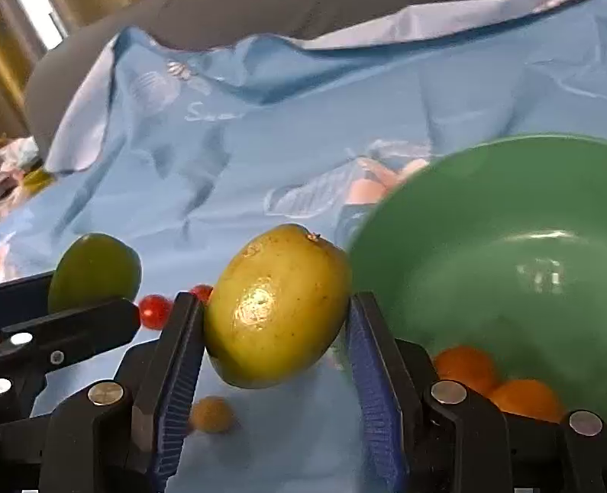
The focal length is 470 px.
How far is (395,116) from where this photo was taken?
488mm

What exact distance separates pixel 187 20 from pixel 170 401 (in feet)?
2.200

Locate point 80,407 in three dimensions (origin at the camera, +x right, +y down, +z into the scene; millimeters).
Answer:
(-39, 30, 74)

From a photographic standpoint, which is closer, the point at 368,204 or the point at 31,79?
the point at 368,204

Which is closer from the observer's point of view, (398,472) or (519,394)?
(398,472)

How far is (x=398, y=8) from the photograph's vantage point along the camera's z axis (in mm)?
574

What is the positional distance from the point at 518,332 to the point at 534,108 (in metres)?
0.246

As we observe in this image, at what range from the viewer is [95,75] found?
663mm

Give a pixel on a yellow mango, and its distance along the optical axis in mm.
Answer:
(279,305), 108 mm

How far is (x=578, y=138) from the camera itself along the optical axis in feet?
0.820

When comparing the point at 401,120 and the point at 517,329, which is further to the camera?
the point at 401,120

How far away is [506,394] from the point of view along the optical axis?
204mm

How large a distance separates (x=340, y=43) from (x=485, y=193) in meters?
0.383

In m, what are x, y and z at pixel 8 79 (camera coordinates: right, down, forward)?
(-0.857, -0.461, 1.107)

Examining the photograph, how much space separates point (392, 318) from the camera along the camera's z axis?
291 mm

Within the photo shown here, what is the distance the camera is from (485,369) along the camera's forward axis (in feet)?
0.749

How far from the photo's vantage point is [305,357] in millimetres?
110

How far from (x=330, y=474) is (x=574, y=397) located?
0.136m
